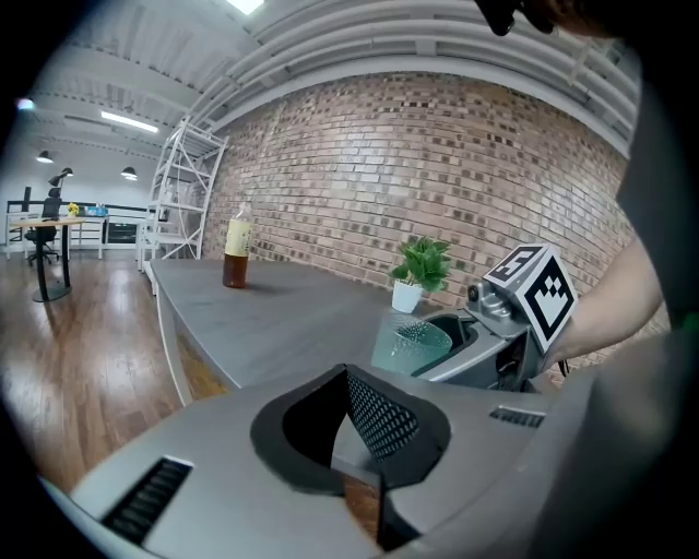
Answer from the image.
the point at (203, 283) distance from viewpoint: 338 millimeters
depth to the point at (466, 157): 641 millimeters
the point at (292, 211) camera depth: 1062 millimeters
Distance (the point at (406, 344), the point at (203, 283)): 468 millimeters
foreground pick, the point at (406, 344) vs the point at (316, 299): the point at (406, 344)
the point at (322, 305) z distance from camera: 436 millimeters
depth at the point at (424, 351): 117 millimeters
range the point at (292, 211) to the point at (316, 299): 849 millimeters
